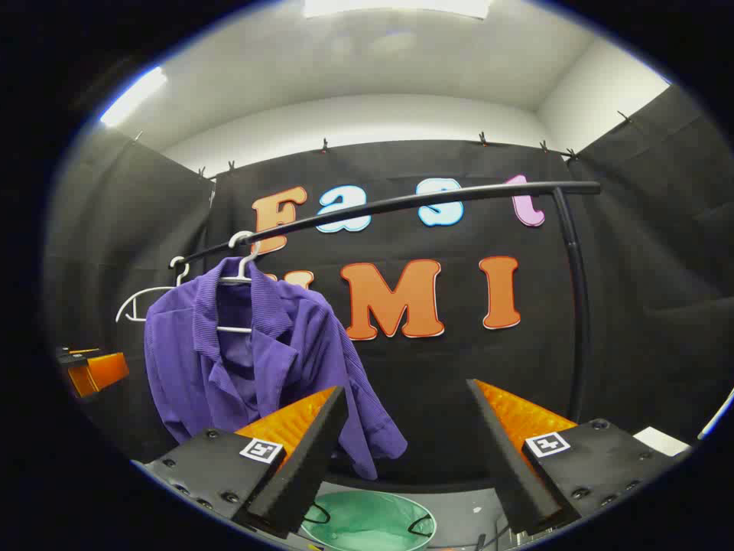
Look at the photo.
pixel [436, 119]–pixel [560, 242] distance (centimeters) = 99
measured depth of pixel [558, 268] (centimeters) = 78
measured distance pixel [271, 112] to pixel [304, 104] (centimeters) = 22
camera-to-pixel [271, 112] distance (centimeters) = 114
